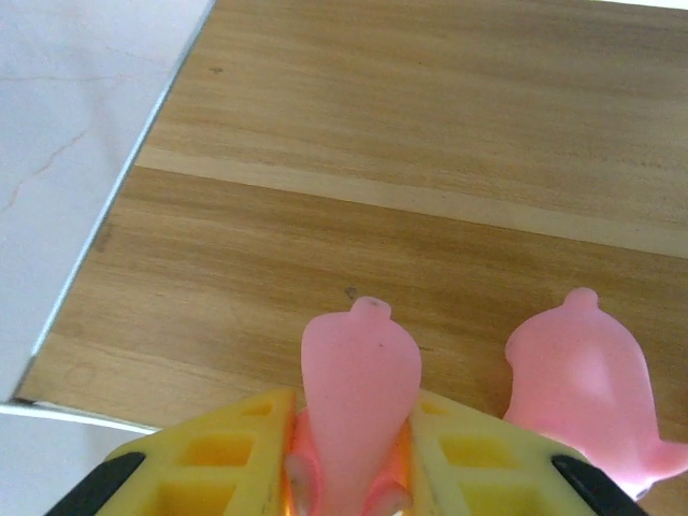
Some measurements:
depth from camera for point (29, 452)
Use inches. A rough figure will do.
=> 10 in
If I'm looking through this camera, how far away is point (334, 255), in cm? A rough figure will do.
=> 13 cm
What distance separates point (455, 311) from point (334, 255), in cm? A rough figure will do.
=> 4 cm
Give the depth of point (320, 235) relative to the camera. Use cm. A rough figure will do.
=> 13 cm
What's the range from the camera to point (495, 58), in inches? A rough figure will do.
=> 6 in
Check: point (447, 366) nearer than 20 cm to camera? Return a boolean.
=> true
